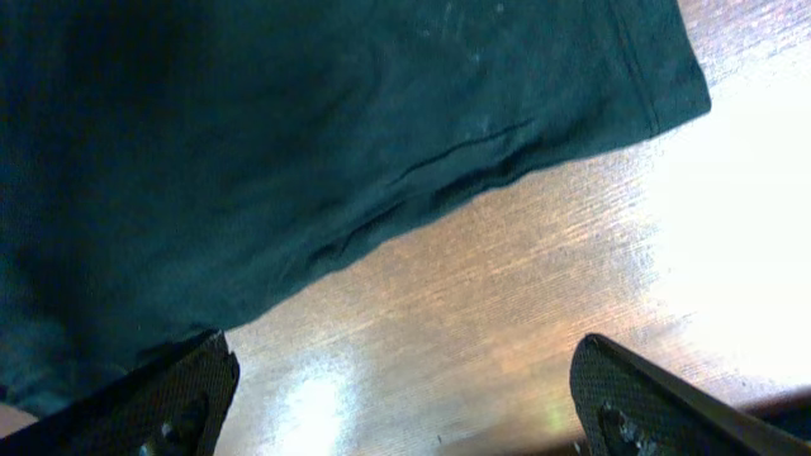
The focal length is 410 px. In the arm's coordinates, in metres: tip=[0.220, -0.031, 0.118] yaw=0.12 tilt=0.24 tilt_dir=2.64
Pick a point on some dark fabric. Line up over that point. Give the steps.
Dark fabric: pixel (241, 134)
Going straight down, the gripper lands at: (452, 223)
Gap right in the picture ≈ -0.119 m
Gap up in the picture ≈ 0.045 m
Picture right, in the arm's axes = (cos(yaw), sin(yaw)) = (cos(0.12), sin(0.12)) = (0.993, 0.120)
Picture up, in the arm's axes = (-sin(yaw), cos(yaw)) = (-0.120, 0.993)
Move = gap right × picture right + gap up × picture up = -0.119 × (0.993, 0.120) + 0.045 × (-0.120, 0.993) = (-0.124, 0.030) m
Goal = tip + move = (0.220, -0.031) + (-0.124, 0.030) = (0.096, -0.001) m
Length of the move = √((-0.124)² + 0.030²) = 0.128 m
Lined up already (within 0.02 m)? 0.128 ≥ 0.02, so no
